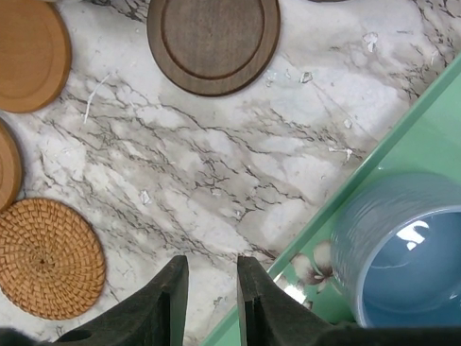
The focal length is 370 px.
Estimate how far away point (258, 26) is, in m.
0.24
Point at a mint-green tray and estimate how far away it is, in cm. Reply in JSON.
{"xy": [440, 136], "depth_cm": 23.8}
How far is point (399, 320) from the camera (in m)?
0.25
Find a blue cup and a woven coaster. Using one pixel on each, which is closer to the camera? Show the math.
Blue cup: pixel (426, 252), depth ≈ 25.1 cm
Woven coaster: pixel (45, 256), depth ≈ 30.9 cm
Comparison: 25.1 < 30.9
Answer: blue cup
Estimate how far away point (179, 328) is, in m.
0.12
